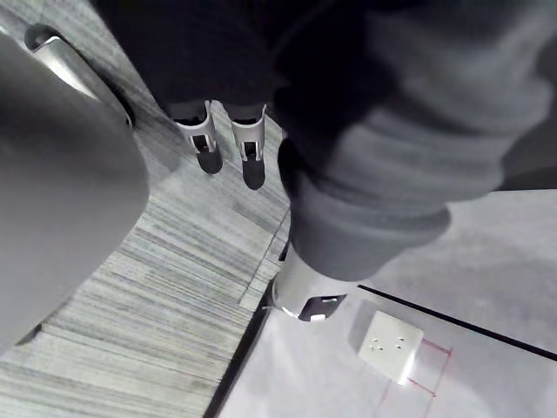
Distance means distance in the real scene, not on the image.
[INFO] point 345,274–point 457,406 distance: 34.7 cm
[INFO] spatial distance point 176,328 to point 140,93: 49.9 cm
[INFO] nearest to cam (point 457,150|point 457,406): point 457,150
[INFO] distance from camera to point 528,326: 29.3 cm
